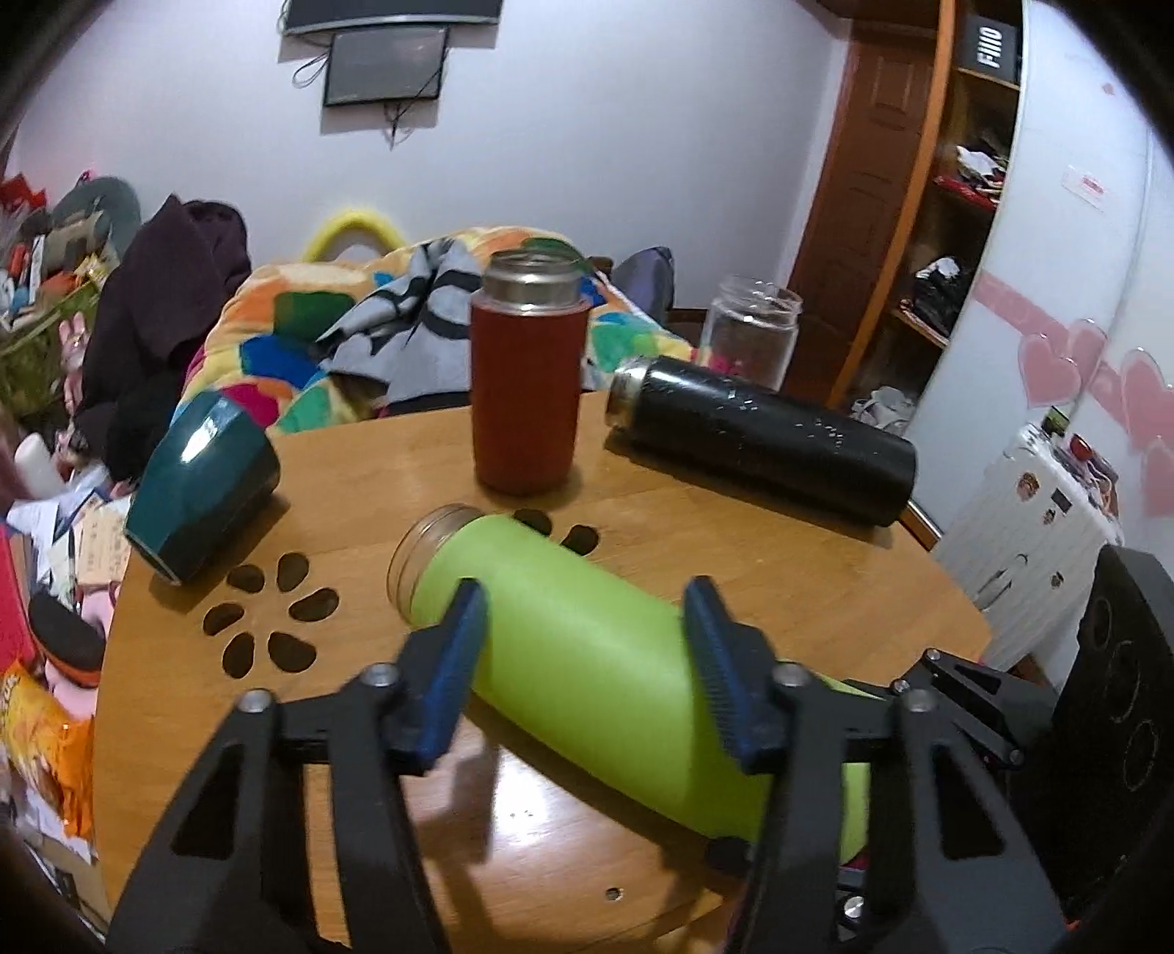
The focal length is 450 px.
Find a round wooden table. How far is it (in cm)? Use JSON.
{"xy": [771, 573], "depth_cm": 23.0}
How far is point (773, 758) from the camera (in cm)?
6.0
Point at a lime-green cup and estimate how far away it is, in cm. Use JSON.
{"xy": [588, 661], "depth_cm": 11.6}
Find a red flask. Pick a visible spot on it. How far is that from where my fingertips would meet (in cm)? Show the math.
Where the fingertips would meet: at (587, 591), depth ≈ 13.1 cm
Red flask: at (525, 397), depth ≈ 21.6 cm
Ahead = object depth − fingertip depth = 21.6 − 13.1 = 8.5 cm
Right of the fingertips ≈ -3.0 cm
Down from the fingertips ≈ -7.2 cm
Straight-line distance = √(ahead² + right² + down²) = √(8.5² + (-3.0)² + (-7.2)²) = 11.5 cm
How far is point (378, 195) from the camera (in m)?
1.27
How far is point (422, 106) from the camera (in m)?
1.09
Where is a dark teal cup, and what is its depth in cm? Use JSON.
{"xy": [202, 485], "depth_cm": 15.9}
